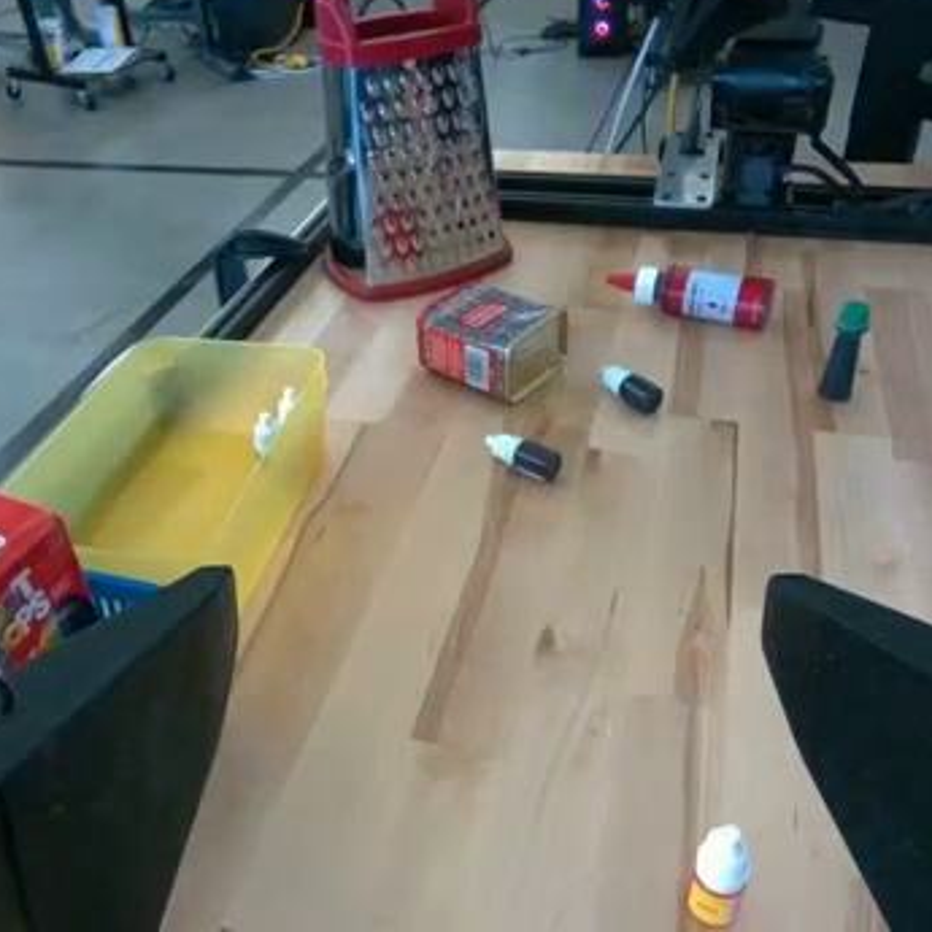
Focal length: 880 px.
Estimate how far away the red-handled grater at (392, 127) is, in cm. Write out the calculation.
Physical size ≈ 10.4 cm
Edge pixels: (330, 130), (486, 123)
Size in the image = √((486 − 330)² + (130 − 123)²) = 156 px
Depth = focal length × physical size / size in the image = 880 × 10.4 / 156 = 58.7 cm
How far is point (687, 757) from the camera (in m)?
0.334
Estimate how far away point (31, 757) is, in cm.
6.3
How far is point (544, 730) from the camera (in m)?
0.349
